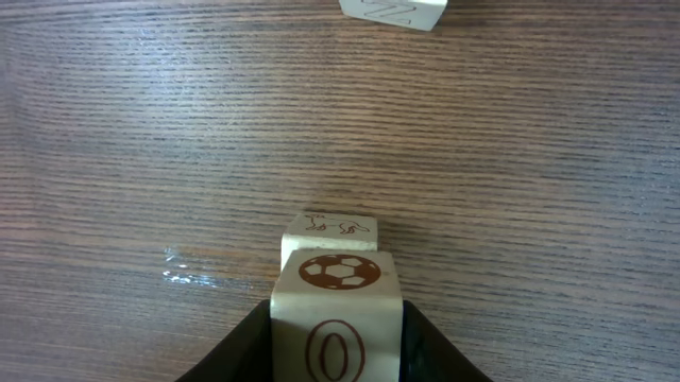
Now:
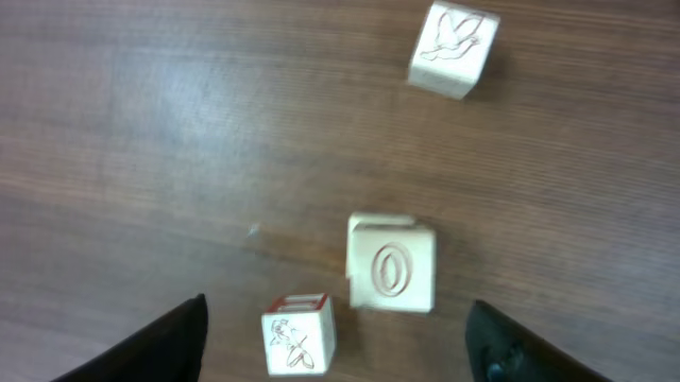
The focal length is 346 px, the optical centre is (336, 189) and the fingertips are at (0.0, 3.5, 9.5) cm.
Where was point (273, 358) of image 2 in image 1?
out of view
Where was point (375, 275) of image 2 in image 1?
[311, 363]
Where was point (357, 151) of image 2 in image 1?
[291, 128]
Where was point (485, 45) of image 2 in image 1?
out of view
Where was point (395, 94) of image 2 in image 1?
[333, 35]
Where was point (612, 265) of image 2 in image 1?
[656, 247]
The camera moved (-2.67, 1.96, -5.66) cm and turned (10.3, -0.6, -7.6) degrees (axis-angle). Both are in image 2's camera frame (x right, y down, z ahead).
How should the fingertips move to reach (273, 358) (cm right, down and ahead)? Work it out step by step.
Same point in image 1: out of view, so can't triangulate
Estimated depth ≈ 16.8 cm
Right of the camera = (x − centre x) × depth / focal length = (273 − 336) × 16.8 / 346 = -3.1 cm
Down from the camera = (y − centre y) × depth / focal length = (358 − 189) × 16.8 / 346 = 8.2 cm
From the fingertips = (right, down, depth) − fingertips = (-3.1, 8.2, 16.8) − (0.0, 3.5, 9.5) = (-3.1, 4.7, 7.3) cm
If I closed now, would that point be between the fingertips? no
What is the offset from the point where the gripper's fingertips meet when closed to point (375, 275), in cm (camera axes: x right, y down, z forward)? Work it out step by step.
Same point in image 1: (311, 363)
Lens distortion: small
With the camera's turn undone = (311, 363) rotated by (-10.3, 0.6, 7.6) degrees = (282, 444)
Disparity in y = 444 − 275 = 169 px
Pixels from centre = 444 − 189 = 255 px
Depth = (focal length × move down − pixels from centre × move ahead) / disparity = (346 × 1.96 − 255 × (-5.66)) / 169 = (678.16 − (-1443.3)) / 169 = 2121.46 / 169 = 12.6 cm
Right of the camera = (x − centre x) × depth / focal length = (375 − 336) × 12.6 / 346 = 1.4 cm
Down from the camera = (y − centre y) × depth / focal length = (275 − 189) × 12.6 / 346 = 3.1 cm
From the fingertips = (right, down, depth) − fingertips = (1.4, 3.1, 12.6) − (0.0, 3.5, 9.5) = (1.4, -0.4, 3.1) cm
If I closed now, would that point be between the fingertips? no
